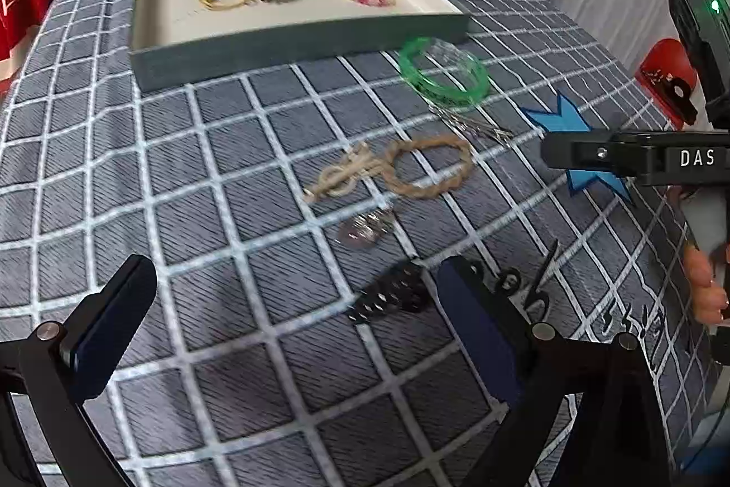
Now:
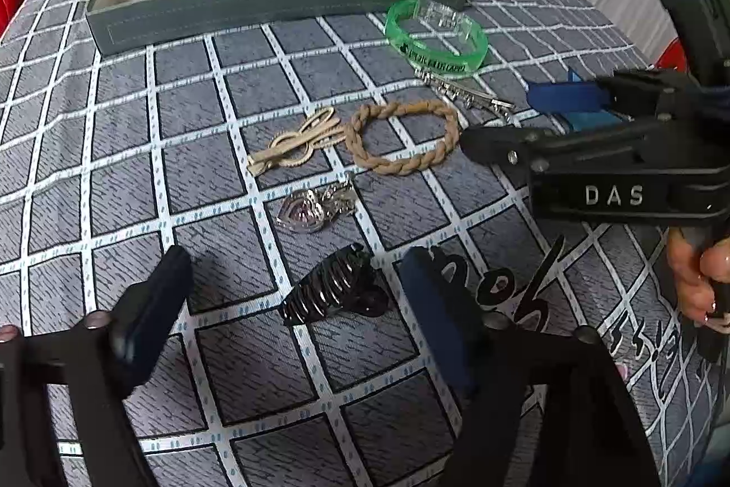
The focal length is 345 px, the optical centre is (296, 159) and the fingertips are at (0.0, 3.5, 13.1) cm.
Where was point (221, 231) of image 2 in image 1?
[288, 253]
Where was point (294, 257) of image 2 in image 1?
[351, 271]
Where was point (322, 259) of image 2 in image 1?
[374, 271]
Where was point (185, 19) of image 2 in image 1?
[220, 59]
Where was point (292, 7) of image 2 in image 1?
[316, 48]
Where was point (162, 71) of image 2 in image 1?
[207, 110]
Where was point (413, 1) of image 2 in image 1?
[422, 41]
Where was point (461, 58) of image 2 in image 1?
[467, 94]
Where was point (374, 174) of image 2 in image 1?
[406, 199]
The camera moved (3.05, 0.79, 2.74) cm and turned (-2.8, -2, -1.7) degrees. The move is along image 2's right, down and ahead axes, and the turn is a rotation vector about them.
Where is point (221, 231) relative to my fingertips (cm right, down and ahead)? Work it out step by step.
In image 1: (288, 253)
Lens distortion: small
Without the rotation = (288, 253) rotated by (2.8, 2, 1.7) degrees = (298, 235)
Shift in x = 298 - 221 = 77 px
Pixels from centre = 298 - 296 = 2 px
Depth = (focal length * move right - pixels from centre * move ahead) / shift = (345 * 3.05 - 2 * 2.74) / 77 = (1052.25 - 5.48) / 77 = 1046.77 / 77 = 13.6 cm
Right of the camera = (x - centre x) * depth / focal length = (221 - 296) * 13.6 / 345 = -3.0 cm
Down from the camera = (y - centre y) * depth / focal length = (231 - 159) * 13.6 / 345 = 2.8 cm
From the fingertips = (right, down, depth) - fingertips = (-3.0, 2.8, 13.6) - (0.0, 3.5, 13.1) = (-3.0, -0.7, 0.5) cm
Between the fingers? maybe
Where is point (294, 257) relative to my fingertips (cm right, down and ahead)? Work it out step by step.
In image 1: (351, 271)
Lens distortion: small
Without the rotation = (351, 271) rotated by (2.8, 2, 1.7) degrees = (359, 255)
Shift in x = 359 - 294 = 65 px
Pixels from centre = 359 - 296 = 63 px
Depth = (focal length * move right - pixels from centre * move ahead) / shift = (345 * 3.05 - 63 * 2.74) / 65 = (1052.25 - 172.62) / 65 = 879.63 / 65 = 13.5 cm
Right of the camera ~ -0.1 cm
Down from the camera ~ 4.0 cm
From the fingertips = (right, down, depth) - fingertips = (-0.1, 4.0, 13.5) - (0.0, 3.5, 13.1) = (-0.1, 0.5, 0.4) cm
Between the fingers? yes
